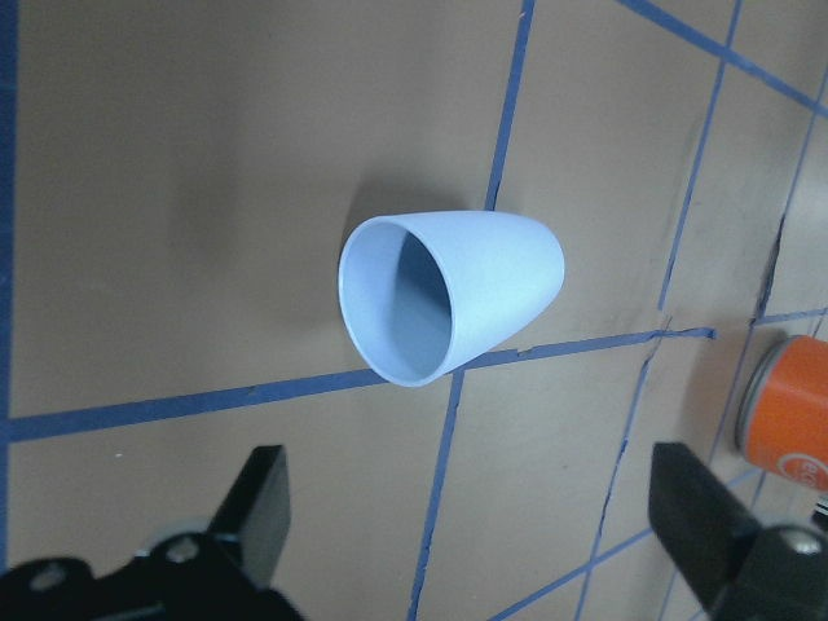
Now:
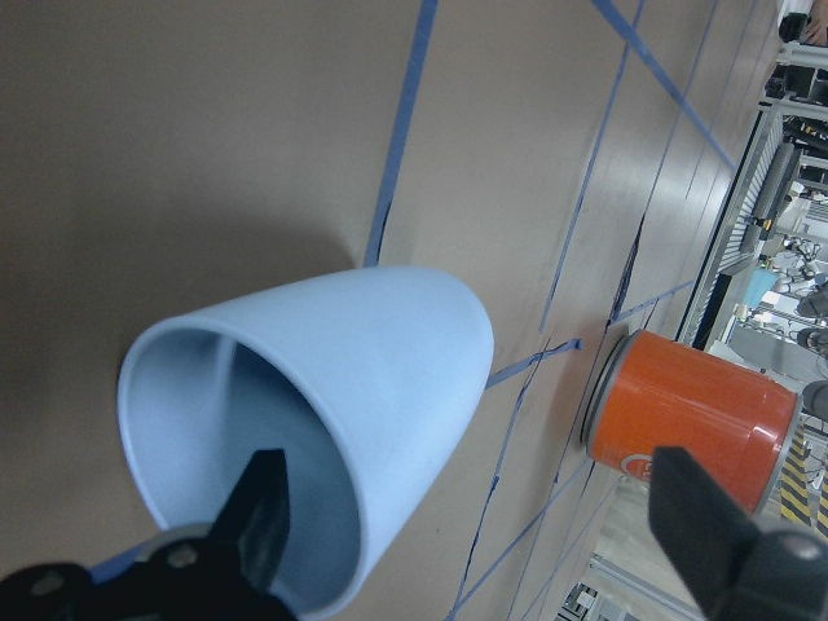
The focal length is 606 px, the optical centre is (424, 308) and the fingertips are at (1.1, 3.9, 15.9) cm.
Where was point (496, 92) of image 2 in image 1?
[585, 101]
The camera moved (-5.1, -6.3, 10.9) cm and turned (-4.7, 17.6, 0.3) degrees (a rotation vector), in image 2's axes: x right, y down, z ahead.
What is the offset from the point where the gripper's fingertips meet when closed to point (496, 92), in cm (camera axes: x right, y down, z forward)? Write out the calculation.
Match in image 1: (585, 101)
Lens distortion: small
With the camera's turn undone = (585, 101) rotated by (4.7, -17.6, -0.3) degrees = (396, 51)
Disparity in x = 396 − 496 = -100 px
Pixels from centre = 396 − 424 = -28 px
Depth = (focal length × move right − pixels from centre × move ahead) ÷ disparity = (606 × (-5.1) − (-28) × 10.9) ÷ (-100) = (-3090.6 − (-305.2)) ÷ (-100) = -2785.4 ÷ (-100) = 27.9 cm
Right of the camera = (x − centre x) × depth ÷ focal length = (496 − 424) × 27.9 ÷ 606 = 3.3 cm
Down from the camera = (y − centre y) × depth ÷ focal length = (92 − 308) × 27.9 ÷ 606 = -9.9 cm
From the fingertips = (right, down, depth) − fingertips = (3.3, -9.9, 27.9) − (1.1, 3.9, 15.9) = (2.2, -13.8, 12.0) cm
If I closed now, would that point be between the fingertips? no
